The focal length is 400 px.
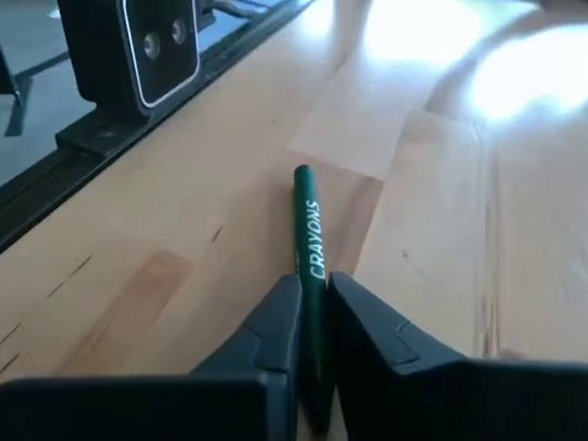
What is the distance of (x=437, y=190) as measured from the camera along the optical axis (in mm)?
114

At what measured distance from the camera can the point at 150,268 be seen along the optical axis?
0.08 meters

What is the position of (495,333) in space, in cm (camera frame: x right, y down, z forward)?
(4.3, 2.4, 8.7)

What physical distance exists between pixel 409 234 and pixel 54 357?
0.08 meters

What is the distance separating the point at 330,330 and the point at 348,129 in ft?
0.22

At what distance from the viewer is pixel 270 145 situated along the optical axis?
0.11 m

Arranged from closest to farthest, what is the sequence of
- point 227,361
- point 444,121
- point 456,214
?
point 227,361, point 456,214, point 444,121

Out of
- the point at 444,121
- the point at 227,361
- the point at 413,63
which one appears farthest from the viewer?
the point at 413,63

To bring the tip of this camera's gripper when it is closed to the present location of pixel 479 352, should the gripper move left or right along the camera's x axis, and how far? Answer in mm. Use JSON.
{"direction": "right", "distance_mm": 33}

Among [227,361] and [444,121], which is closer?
[227,361]

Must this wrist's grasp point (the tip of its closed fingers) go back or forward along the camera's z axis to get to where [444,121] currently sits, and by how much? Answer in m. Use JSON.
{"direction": "forward", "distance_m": 0.031}

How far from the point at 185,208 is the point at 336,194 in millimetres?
39

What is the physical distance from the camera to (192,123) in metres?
0.12

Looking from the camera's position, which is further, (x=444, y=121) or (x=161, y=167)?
(x=444, y=121)

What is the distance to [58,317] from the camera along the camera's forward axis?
0.07 meters

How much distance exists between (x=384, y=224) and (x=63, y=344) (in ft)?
0.24

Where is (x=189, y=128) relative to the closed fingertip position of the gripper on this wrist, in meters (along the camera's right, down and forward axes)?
(-0.035, -0.046, 0.004)

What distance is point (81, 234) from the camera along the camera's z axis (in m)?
0.08

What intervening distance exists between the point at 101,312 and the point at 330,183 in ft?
0.21

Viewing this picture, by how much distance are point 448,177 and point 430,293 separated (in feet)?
0.15

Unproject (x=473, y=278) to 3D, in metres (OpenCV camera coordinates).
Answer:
(0.042, 0.014, 0.096)

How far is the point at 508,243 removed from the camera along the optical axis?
106 millimetres

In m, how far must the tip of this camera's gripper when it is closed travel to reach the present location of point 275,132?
0.05

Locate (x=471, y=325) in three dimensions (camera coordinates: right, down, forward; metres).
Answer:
(0.038, 0.022, 0.087)

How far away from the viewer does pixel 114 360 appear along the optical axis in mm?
67

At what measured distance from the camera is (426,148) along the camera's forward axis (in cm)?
12.7

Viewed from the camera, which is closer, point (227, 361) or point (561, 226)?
point (227, 361)
